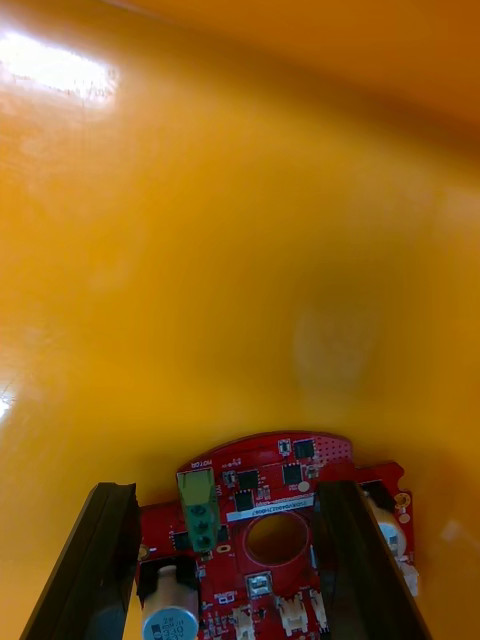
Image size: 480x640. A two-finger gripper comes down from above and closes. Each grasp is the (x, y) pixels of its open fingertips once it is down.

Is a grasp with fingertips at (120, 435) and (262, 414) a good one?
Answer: No

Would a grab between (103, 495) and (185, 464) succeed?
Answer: No

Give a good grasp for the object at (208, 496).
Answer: [[150, 517], [253, 484]]

